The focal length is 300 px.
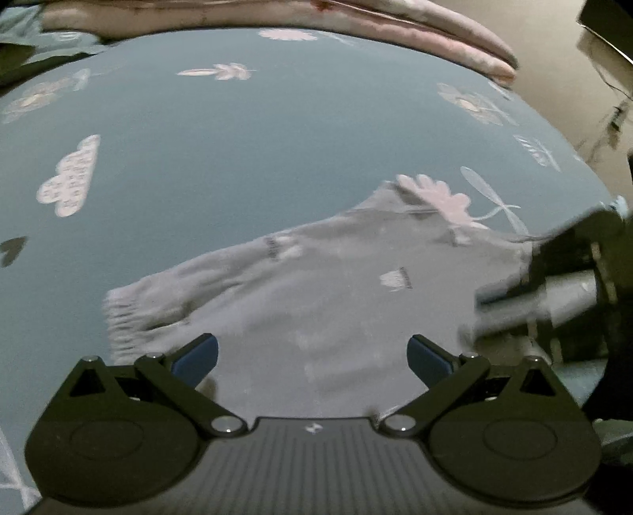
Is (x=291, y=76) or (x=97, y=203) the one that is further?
(x=291, y=76)

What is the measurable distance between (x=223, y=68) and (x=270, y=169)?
0.274 meters

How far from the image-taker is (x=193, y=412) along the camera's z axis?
62 mm

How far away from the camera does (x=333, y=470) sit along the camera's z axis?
0.044 m

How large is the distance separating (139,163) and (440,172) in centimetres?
35.5

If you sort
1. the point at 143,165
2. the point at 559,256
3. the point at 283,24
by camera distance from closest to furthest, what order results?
the point at 559,256
the point at 143,165
the point at 283,24

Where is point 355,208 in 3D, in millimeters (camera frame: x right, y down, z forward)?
(39, -54, 263)

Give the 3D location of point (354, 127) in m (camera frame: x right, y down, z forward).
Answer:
(0.055, -0.184, 0.353)

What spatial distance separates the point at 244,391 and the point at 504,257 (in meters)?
0.301

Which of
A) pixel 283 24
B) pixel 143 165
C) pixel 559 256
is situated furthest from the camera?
pixel 283 24

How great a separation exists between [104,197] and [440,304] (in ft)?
1.048

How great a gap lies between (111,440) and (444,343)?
23.1cm

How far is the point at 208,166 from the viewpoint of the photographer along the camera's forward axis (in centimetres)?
26.4

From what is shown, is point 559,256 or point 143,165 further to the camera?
point 143,165

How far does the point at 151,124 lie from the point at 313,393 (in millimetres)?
336

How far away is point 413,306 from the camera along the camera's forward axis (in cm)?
22.9

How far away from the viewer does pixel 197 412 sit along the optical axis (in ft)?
0.202

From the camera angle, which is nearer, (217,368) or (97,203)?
(217,368)

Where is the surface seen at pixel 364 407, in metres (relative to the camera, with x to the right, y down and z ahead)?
(0.035, 0.093, 0.181)

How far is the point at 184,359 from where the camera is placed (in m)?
0.107

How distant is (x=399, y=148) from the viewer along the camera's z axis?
1.147 feet

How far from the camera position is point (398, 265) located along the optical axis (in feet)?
0.802

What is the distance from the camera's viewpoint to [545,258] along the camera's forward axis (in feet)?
0.556
